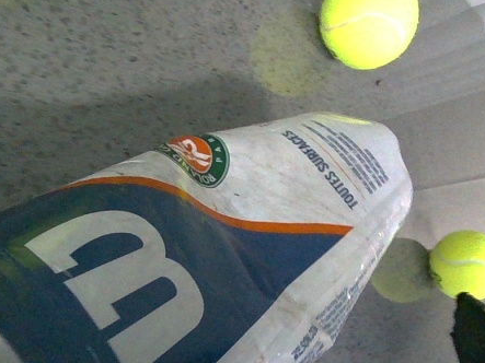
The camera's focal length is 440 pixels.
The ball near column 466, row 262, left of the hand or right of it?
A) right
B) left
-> A
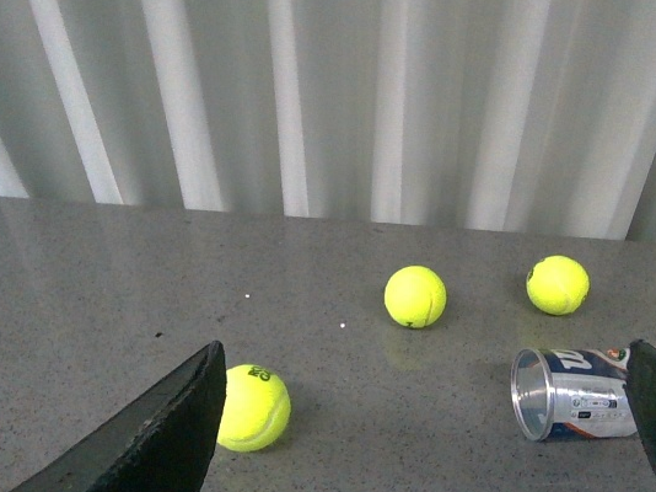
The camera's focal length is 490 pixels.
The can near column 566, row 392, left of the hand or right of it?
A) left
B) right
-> B
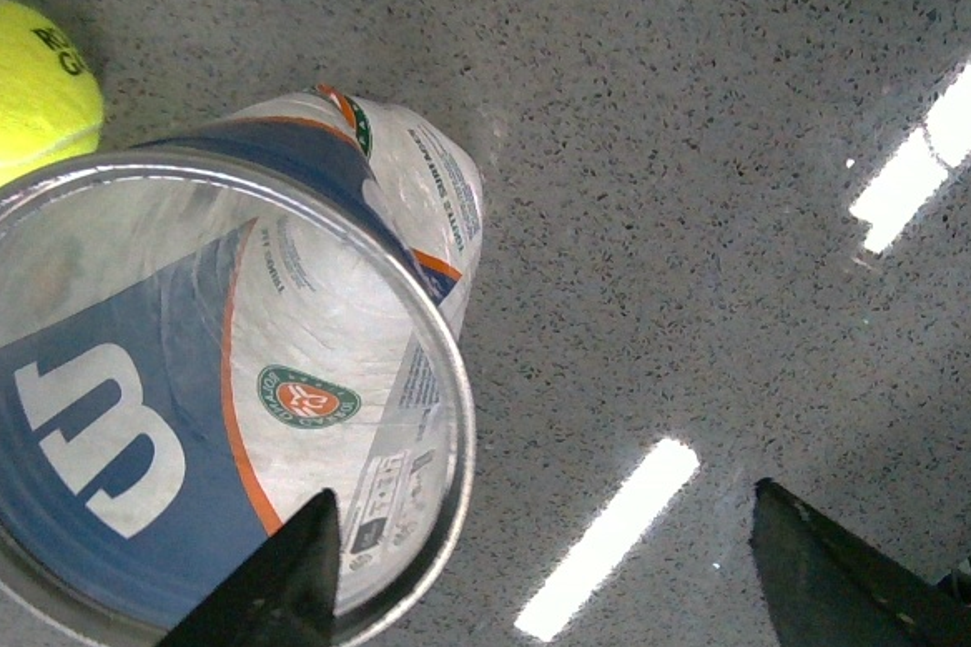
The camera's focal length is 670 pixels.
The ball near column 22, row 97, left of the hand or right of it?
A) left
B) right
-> A
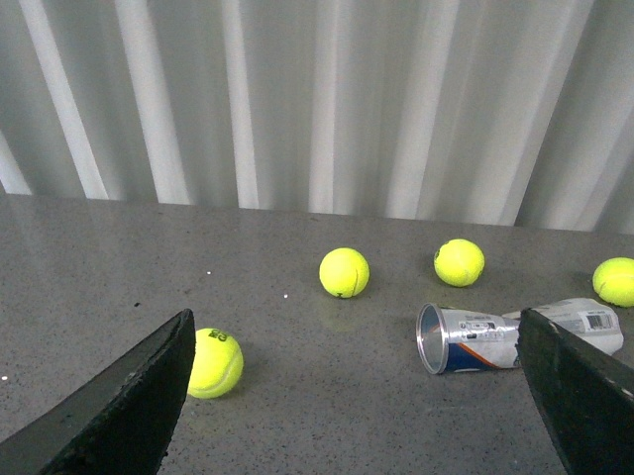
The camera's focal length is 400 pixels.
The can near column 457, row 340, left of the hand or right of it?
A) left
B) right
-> B
